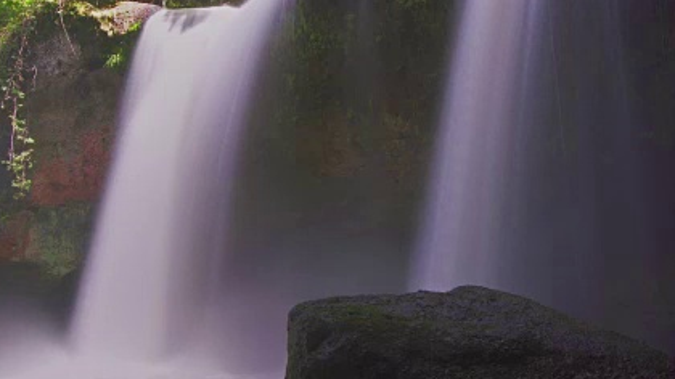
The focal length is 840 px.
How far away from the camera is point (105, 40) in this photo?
13867mm

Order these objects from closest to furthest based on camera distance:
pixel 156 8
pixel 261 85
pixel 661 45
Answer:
pixel 661 45
pixel 261 85
pixel 156 8

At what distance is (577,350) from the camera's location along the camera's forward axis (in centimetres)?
554

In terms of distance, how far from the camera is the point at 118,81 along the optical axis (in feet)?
45.2

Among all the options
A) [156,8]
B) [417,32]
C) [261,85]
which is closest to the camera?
[417,32]

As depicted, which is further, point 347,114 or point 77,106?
point 77,106

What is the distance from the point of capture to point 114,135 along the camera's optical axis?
45.0ft

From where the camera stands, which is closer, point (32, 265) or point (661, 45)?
point (661, 45)

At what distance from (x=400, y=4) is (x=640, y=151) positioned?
10.7ft

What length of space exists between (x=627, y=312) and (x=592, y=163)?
1.71 m

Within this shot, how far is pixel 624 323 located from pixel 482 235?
5.95 ft

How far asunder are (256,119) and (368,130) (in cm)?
182

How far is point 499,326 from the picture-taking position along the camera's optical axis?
580 cm

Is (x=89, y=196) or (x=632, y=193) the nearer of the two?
(x=632, y=193)

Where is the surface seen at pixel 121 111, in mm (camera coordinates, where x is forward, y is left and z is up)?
(13700, 3548, 1279)

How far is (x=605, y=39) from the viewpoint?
8720mm

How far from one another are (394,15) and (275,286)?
547 centimetres

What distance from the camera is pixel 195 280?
13344 mm

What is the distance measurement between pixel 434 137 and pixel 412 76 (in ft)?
2.70

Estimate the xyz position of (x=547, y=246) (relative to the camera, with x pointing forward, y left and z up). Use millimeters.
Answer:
(9957, -2461, -667)

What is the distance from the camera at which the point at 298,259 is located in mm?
13465

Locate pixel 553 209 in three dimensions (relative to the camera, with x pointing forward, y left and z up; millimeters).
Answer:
(9698, -2475, -228)

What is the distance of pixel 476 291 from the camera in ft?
21.4
